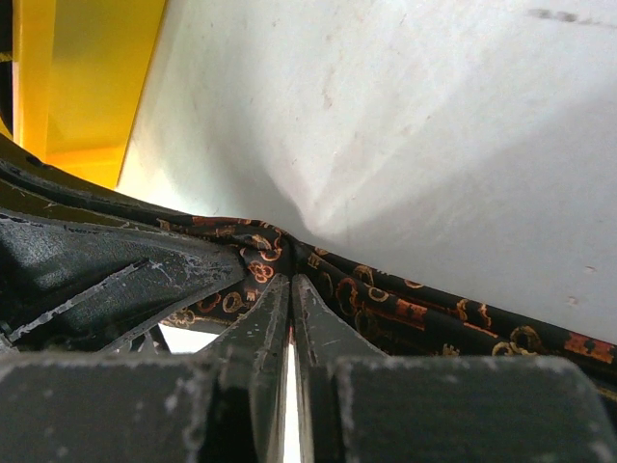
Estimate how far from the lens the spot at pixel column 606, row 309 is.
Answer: Roughly 0.091 metres.
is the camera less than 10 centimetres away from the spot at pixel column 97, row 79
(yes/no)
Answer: No.
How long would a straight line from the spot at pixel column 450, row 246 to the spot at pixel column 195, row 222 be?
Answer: Roughly 0.092 metres.
